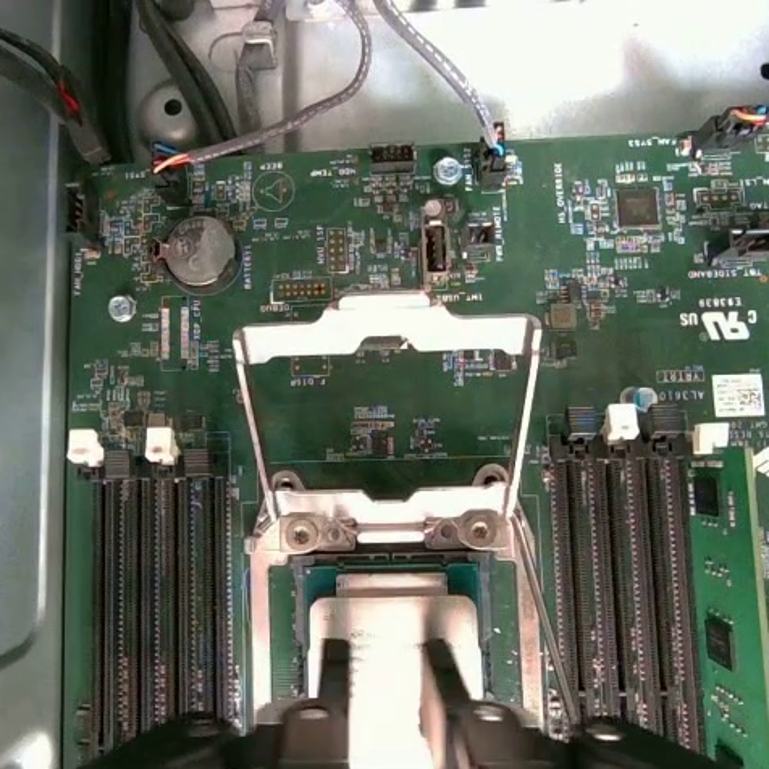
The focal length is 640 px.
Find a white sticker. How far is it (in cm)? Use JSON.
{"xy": [739, 393], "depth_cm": 17.0}
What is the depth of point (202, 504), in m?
0.17
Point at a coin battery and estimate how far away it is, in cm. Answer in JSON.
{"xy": [199, 249], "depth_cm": 17.8}
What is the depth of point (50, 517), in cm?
17.4
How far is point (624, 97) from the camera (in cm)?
19.5
